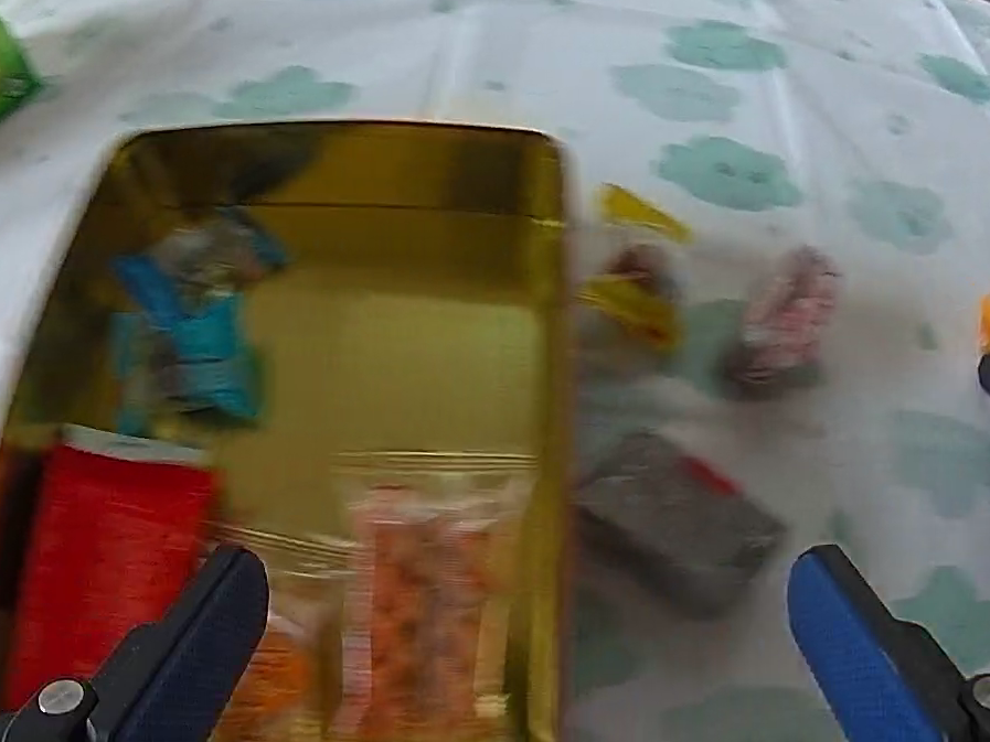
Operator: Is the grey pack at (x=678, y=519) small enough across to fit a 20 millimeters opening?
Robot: No.
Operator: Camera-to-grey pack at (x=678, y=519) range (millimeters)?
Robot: It's about 194 millimeters away.
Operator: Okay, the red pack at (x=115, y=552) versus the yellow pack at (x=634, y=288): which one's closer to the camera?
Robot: Going with the red pack.
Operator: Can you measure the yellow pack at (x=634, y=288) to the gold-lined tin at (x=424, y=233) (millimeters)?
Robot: About 88 millimeters apart.
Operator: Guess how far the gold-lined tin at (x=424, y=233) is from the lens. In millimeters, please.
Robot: 266 millimeters from the camera.
